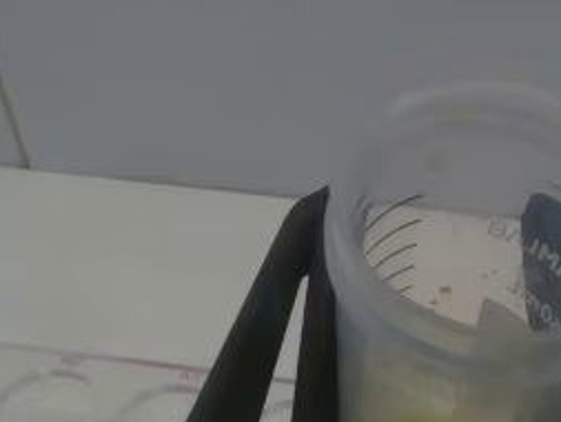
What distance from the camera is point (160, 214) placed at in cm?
40.3

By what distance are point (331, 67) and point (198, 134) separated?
0.085m

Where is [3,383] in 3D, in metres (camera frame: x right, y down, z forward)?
(-0.119, 0.075, 0.328)

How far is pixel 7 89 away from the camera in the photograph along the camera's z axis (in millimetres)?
408

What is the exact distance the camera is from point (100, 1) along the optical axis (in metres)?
0.362

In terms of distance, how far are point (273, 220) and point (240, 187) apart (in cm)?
3.1

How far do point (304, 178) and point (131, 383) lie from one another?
144 millimetres

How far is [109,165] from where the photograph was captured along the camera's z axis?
0.423 metres

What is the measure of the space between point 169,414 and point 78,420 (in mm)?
39

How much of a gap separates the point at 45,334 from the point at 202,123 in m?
0.131

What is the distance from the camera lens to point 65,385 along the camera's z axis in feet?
1.062

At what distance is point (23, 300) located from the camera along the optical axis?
36.7 cm

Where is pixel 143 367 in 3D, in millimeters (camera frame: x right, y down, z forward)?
(-59, 69, 324)

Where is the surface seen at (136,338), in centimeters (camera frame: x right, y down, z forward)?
(-6.5, 5.9, 34.0)

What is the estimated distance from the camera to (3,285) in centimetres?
37.6

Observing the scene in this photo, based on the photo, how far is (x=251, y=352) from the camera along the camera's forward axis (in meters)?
0.092

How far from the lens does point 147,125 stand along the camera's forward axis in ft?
1.313
